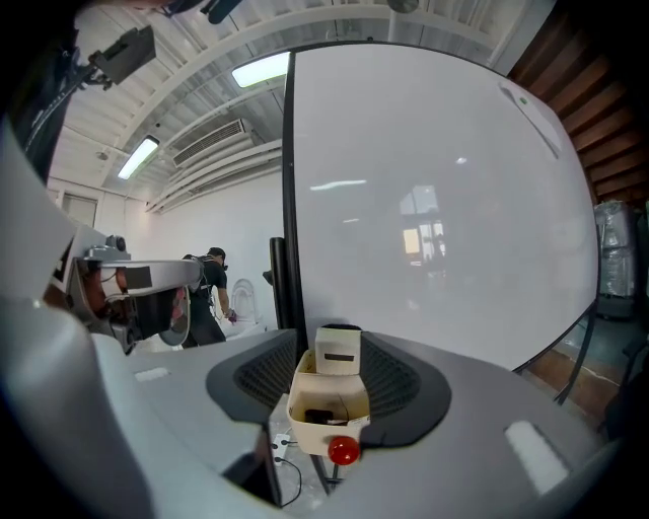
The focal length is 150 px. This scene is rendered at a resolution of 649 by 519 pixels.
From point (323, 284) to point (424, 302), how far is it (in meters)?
0.14

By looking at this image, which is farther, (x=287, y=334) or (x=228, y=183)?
(x=228, y=183)

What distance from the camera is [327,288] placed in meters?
0.20

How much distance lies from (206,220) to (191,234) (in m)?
0.48

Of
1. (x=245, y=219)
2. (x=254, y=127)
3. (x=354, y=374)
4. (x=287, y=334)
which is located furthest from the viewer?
(x=245, y=219)

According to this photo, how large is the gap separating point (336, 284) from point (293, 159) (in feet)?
0.65

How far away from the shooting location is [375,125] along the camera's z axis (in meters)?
0.20

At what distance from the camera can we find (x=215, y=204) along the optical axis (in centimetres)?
224.2

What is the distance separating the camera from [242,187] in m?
2.17

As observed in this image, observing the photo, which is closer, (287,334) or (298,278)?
(287,334)

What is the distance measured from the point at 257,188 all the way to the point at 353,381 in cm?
257.8

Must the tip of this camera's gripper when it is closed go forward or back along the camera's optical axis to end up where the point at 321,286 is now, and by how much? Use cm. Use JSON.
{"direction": "forward", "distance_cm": 9.9}

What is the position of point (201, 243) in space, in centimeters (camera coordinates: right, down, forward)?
(-223.7, -21.8, 226.7)

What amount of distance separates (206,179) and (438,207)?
9.633 ft

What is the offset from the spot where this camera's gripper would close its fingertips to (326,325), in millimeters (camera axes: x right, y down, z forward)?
(5, 46, 99)

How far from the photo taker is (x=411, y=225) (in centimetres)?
19.0

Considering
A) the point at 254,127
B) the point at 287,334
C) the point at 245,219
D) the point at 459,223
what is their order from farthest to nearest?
the point at 245,219, the point at 254,127, the point at 459,223, the point at 287,334

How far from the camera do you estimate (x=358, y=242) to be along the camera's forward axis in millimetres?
199

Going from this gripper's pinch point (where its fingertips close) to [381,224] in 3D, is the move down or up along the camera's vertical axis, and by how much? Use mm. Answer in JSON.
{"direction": "up", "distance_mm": 95}

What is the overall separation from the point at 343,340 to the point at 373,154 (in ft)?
0.81

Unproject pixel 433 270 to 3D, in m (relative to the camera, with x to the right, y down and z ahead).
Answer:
(0.146, 0.019, 0.186)

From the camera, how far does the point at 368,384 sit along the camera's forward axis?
0.09m

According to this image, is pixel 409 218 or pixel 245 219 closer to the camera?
pixel 409 218

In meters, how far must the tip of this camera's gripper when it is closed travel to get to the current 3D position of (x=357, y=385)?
0.12

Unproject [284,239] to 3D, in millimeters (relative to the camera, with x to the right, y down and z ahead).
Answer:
(-61, -23, 211)

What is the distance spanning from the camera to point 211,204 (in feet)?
7.40

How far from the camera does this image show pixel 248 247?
6.945ft
